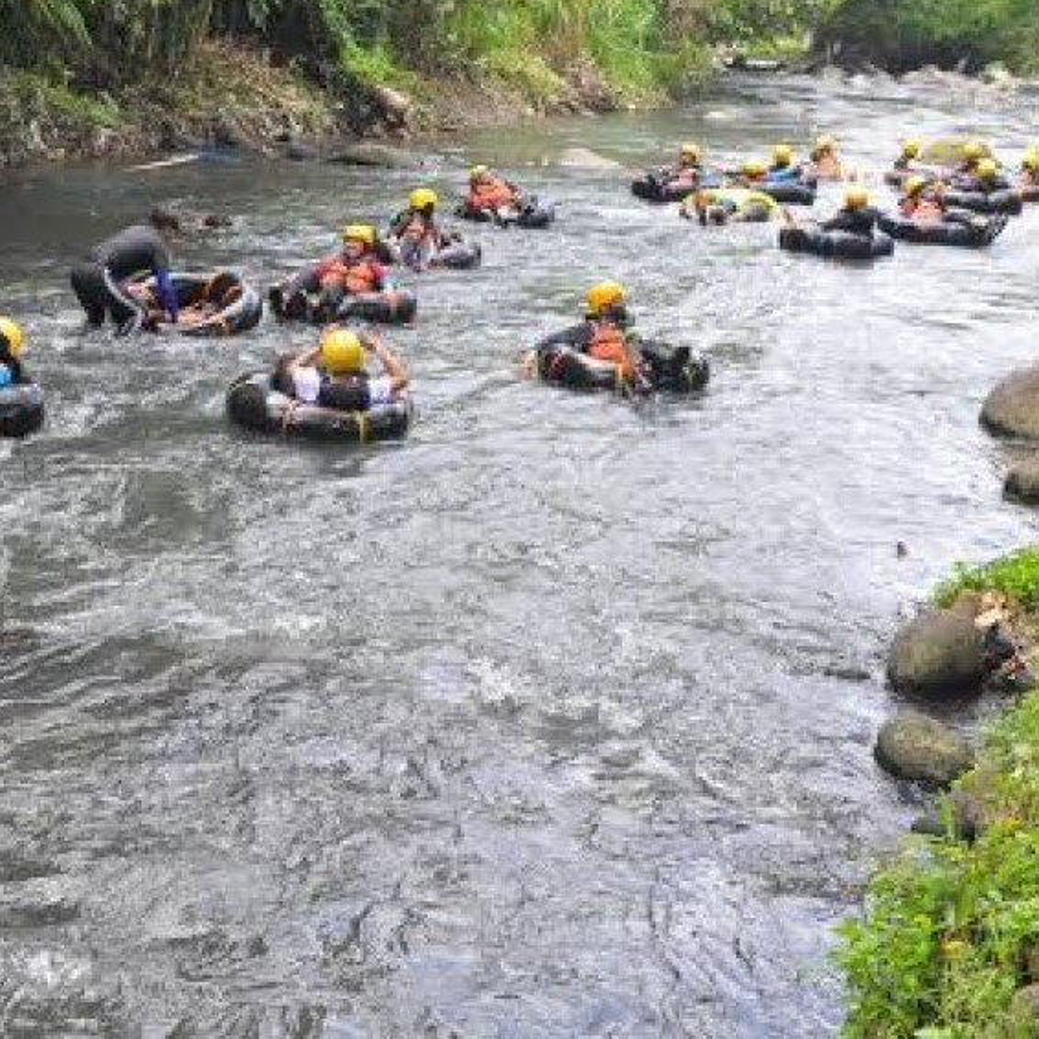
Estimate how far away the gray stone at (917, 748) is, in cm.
658.6
